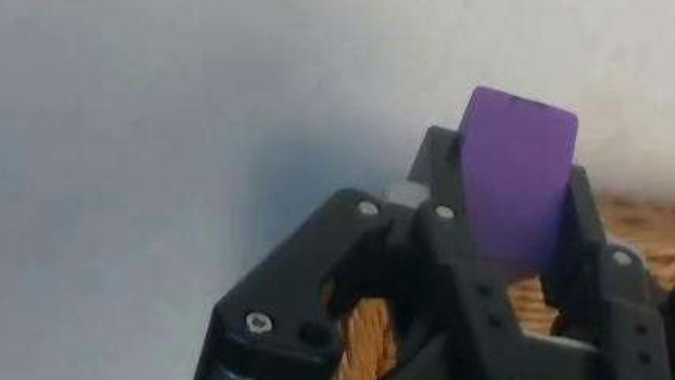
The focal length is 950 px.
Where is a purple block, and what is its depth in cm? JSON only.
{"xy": [517, 173], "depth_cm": 21.3}
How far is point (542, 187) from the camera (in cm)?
21.4
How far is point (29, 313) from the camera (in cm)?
43.2
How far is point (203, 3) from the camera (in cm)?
34.2
